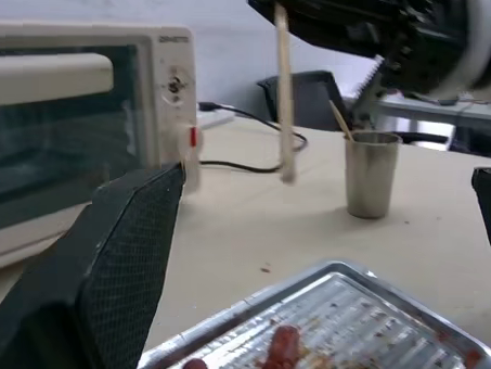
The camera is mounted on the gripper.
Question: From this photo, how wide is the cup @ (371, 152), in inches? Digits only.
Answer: 2.0

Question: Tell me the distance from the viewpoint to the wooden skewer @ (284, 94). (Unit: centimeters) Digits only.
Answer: 18.9

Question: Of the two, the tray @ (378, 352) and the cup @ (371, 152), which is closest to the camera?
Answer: tray

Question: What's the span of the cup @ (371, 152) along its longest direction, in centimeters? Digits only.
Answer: 10.3

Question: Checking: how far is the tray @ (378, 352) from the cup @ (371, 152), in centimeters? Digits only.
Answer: 22.3

